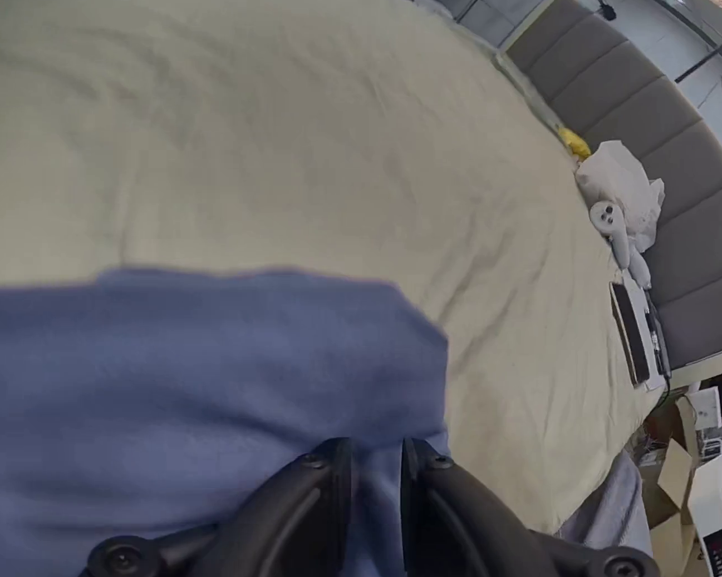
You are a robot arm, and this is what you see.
i need the depth for the point at (516, 426)
1: 320 mm 2: 193 mm
Answer: 2
How distant is the point at (562, 89) from the point at (245, 269)?
1: 7004 mm 2: 989 mm 3: 1899 mm 4: 3646 mm
Answer: 2
The point at (181, 142) vs the point at (562, 89): is the first one nearer the camera?
1: No 2: Yes
Answer: 2
how far the point at (545, 412) from the point at (251, 137)
1: 304 mm 2: 129 mm 3: 198 mm
Answer: 1
